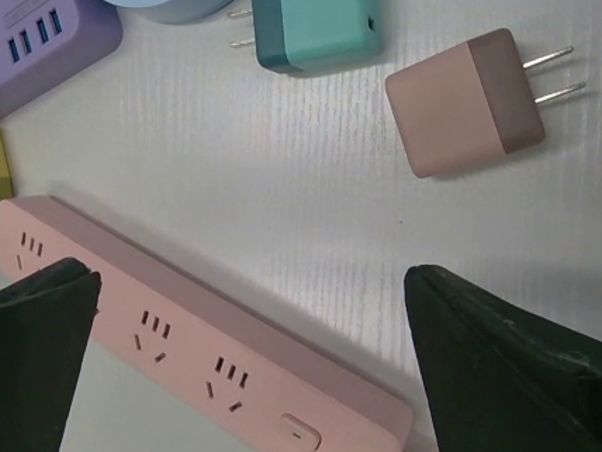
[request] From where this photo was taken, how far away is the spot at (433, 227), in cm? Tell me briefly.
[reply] Roughly 22.7 cm.
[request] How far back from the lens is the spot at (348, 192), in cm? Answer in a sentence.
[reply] The spot at (348, 192) sits about 23.9 cm away.
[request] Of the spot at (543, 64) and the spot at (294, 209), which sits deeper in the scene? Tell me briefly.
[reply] Looks like the spot at (294, 209).
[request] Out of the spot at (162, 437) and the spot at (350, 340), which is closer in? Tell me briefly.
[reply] Should be the spot at (350, 340).
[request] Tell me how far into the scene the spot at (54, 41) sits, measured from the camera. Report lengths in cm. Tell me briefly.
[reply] 25.2 cm, roughly.
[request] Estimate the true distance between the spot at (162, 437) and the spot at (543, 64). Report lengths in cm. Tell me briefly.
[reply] roughly 24.9 cm
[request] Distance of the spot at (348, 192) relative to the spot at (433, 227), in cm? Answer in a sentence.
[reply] It comes to 3.8 cm.
